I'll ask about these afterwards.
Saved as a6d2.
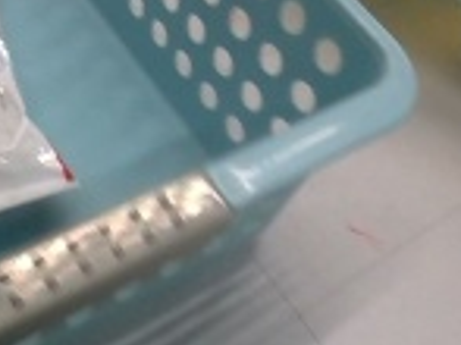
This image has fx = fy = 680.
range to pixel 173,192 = 5 inches
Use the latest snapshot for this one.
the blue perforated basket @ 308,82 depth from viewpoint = 7 inches
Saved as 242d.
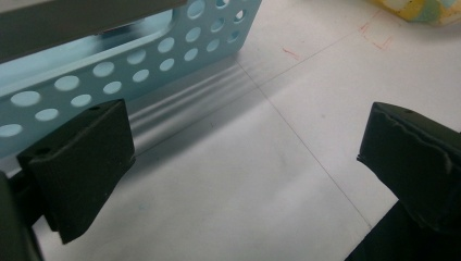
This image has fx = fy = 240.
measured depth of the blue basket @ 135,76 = 5 inches
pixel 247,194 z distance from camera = 5 inches
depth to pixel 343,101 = 7 inches
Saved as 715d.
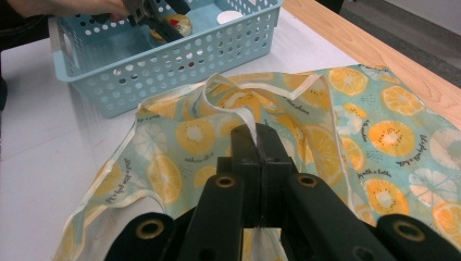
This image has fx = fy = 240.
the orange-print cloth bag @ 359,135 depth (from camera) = 11 inches
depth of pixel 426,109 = 11 inches
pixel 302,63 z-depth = 14 inches
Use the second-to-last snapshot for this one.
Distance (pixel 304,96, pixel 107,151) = 5 inches
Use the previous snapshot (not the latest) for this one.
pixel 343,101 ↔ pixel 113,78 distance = 6 inches
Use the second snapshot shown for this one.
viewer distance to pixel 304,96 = 6 inches
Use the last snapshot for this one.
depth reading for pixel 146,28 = 17 inches
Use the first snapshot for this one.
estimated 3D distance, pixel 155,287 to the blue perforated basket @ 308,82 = 3 inches
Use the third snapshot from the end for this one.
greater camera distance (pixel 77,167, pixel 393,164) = pixel 393,164
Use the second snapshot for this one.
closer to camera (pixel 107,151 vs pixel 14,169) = pixel 107,151
